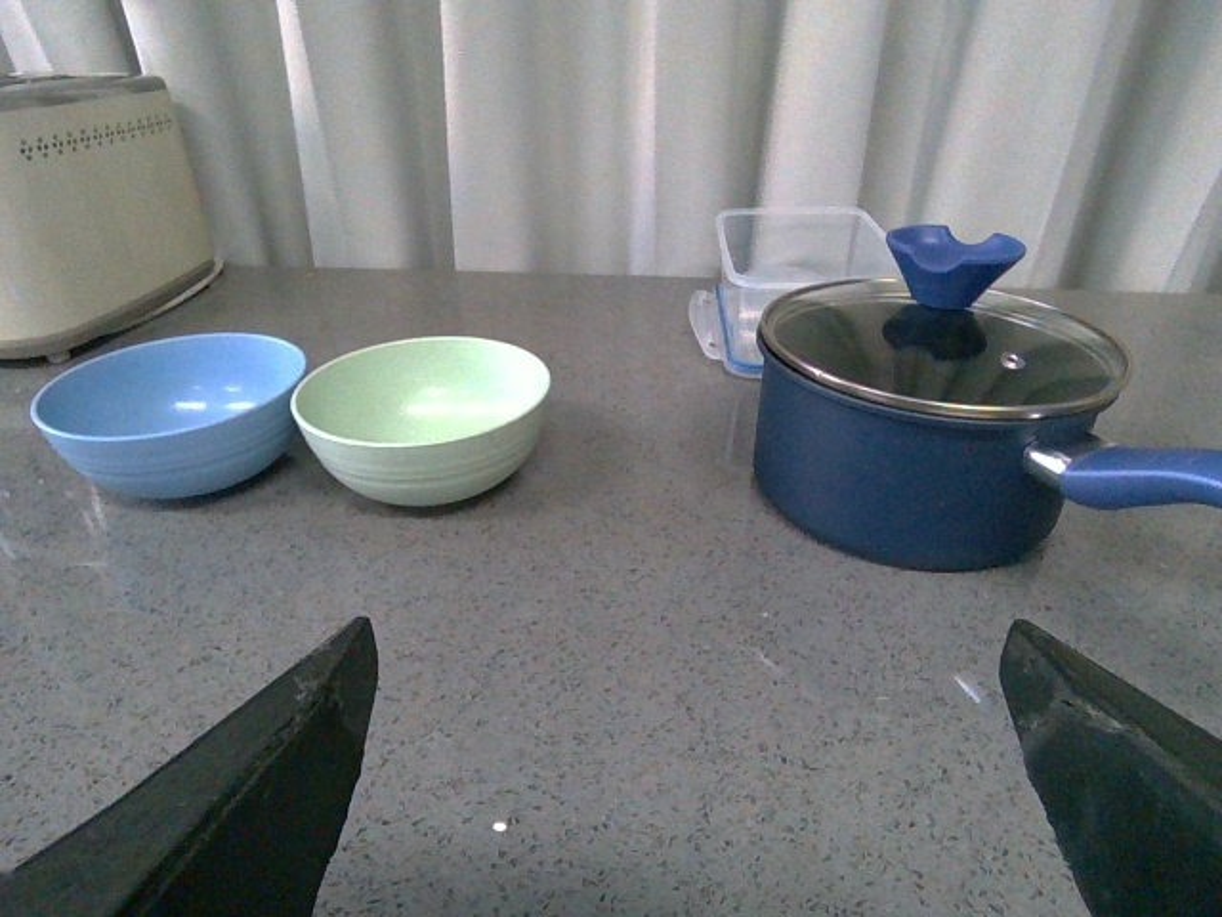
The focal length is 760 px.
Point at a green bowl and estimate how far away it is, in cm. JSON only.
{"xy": [422, 421], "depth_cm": 46.0}
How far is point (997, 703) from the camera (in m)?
0.289
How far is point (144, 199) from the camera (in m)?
0.628
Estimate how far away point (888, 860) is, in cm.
23.5
